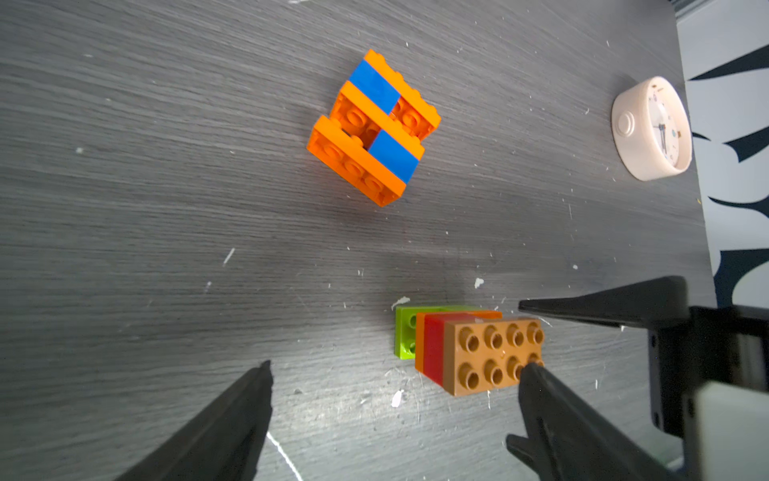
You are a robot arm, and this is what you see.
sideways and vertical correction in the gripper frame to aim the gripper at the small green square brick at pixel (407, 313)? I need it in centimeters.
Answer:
right by 1.3cm and down by 4.2cm
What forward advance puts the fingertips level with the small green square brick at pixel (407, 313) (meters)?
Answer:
0.080m
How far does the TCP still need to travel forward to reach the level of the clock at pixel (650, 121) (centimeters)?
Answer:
29.7cm
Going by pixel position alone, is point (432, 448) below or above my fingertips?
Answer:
below
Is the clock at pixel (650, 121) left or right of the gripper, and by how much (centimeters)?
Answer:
right by 32.9cm
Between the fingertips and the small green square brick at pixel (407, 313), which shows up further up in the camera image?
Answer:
the small green square brick at pixel (407, 313)
